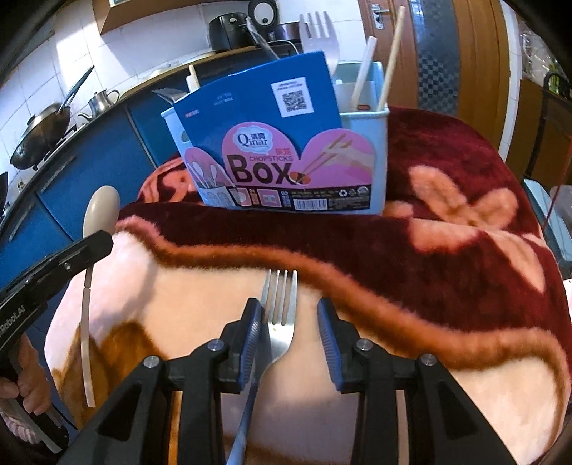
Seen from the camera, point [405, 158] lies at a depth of 202 millimeters.
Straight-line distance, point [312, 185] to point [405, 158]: 133 millimeters.
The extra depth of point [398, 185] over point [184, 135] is 28 millimeters.
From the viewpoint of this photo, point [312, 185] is 154 millimeters away.
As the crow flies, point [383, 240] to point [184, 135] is 188 millimeters.
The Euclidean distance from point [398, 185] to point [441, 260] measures 100 millimeters.
